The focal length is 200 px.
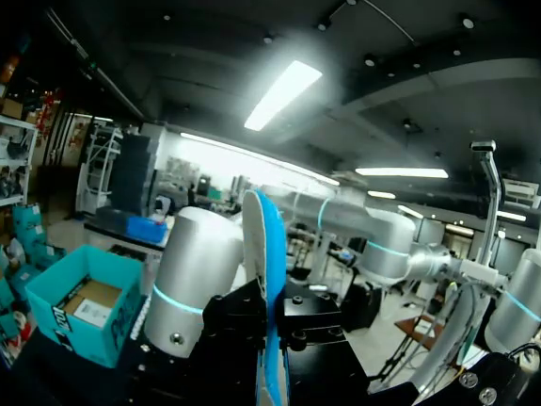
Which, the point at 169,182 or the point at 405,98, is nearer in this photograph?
the point at 405,98

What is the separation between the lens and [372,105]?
2.147 meters

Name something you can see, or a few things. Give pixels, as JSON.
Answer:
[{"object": "insole", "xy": [272, 250]}]

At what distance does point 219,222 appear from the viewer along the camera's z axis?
0.228 m

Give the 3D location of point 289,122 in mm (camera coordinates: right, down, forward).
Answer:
(378, -1617, 3788)

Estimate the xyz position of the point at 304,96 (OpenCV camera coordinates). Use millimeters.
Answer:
(525, -1662, 2764)

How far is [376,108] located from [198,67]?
2949 mm

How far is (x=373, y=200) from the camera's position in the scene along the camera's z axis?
539.9cm

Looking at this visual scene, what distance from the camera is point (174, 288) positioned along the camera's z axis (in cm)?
19.3

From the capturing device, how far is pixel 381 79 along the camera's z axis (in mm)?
1714

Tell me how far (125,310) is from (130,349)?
0.127 meters

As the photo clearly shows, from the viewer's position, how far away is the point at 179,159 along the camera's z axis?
15.012 feet

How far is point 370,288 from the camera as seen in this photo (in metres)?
1.902

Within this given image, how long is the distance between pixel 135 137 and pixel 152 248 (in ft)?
3.348

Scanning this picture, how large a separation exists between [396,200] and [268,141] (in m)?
4.179

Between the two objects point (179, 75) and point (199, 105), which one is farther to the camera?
point (199, 105)

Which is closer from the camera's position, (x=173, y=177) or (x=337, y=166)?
(x=173, y=177)

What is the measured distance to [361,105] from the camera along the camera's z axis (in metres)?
2.234
